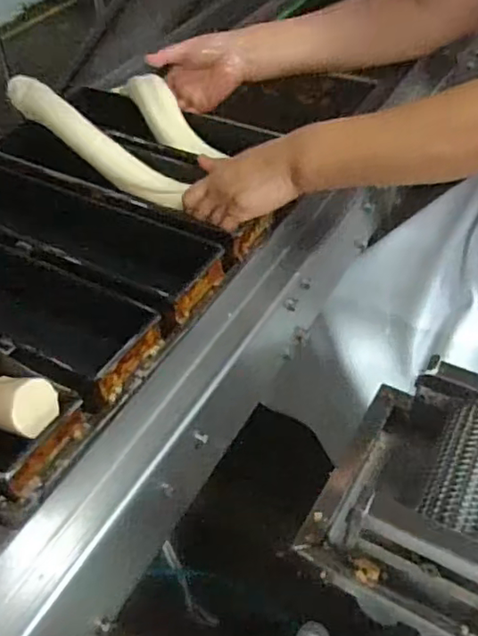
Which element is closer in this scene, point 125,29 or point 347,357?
point 347,357

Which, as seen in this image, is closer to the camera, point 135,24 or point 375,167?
point 375,167

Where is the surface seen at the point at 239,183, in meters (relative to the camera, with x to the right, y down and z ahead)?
(-0.001, -0.139, 0.616)

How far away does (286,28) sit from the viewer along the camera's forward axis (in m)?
0.781

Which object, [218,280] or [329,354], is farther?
[329,354]

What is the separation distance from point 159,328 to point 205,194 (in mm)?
179

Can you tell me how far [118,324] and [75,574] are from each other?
303 mm

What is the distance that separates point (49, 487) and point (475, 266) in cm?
68.7

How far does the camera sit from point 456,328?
0.842 meters

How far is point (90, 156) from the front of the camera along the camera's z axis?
2.354 feet

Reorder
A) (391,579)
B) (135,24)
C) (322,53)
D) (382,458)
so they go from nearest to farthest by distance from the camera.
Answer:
(391,579)
(382,458)
(322,53)
(135,24)

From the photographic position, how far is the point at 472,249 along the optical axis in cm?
87.8

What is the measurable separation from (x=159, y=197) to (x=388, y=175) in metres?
0.263

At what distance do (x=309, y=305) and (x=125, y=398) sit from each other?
0.426 meters

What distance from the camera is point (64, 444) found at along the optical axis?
1.486 ft

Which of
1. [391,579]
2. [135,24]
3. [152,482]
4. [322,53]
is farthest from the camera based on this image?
[135,24]

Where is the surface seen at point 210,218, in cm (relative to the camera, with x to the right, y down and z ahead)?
(-3.3, -10.4, 62.6)

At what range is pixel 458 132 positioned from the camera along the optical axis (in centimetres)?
56.1

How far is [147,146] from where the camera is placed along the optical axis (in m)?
0.734

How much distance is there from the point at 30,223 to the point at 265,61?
378 millimetres

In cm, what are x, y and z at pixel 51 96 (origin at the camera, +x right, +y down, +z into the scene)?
(-24.6, -28.4, 76.3)

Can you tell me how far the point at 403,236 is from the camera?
2.879 feet

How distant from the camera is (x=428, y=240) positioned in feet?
2.873
